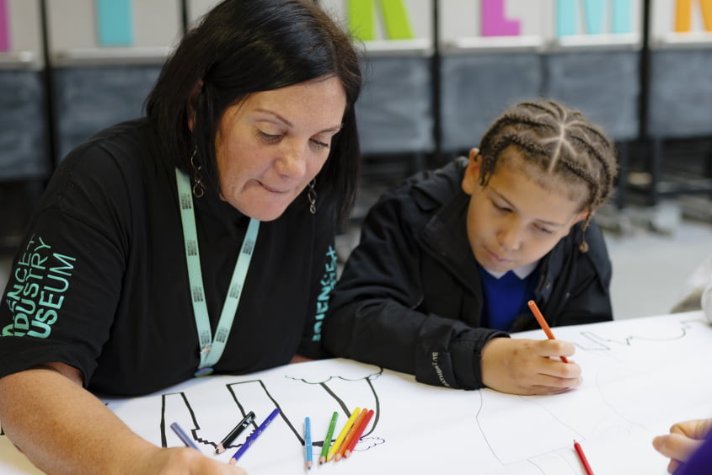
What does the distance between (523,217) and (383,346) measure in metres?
0.32

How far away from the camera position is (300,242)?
1.26 metres

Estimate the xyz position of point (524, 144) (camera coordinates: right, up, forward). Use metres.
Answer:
(0.28, 0.16, 1.35)

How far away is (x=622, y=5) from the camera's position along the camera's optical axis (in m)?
4.47

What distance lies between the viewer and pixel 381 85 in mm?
4126

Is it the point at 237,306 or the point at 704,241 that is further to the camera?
the point at 704,241

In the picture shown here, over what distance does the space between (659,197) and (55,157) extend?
3344 mm

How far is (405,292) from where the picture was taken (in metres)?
1.42

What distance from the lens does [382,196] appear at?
153 cm

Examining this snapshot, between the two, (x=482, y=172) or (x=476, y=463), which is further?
(x=482, y=172)

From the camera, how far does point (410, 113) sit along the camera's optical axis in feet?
13.7

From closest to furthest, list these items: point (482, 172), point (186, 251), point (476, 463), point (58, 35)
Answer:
point (476, 463) < point (186, 251) < point (482, 172) < point (58, 35)

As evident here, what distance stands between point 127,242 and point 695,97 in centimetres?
424

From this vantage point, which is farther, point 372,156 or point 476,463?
point 372,156

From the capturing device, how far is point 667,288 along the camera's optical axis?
11.8 feet

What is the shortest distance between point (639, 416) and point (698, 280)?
632 millimetres

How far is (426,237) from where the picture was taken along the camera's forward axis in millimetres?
1438

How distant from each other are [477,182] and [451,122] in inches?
114

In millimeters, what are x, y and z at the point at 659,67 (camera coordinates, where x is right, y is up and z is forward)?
(1717, 960, 4507)

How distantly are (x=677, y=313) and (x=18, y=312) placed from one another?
112 cm

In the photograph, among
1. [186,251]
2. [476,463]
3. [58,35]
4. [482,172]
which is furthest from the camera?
[58,35]

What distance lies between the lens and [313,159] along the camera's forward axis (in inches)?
43.4

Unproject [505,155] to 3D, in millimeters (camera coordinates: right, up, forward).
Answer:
(254, 140, 1375)
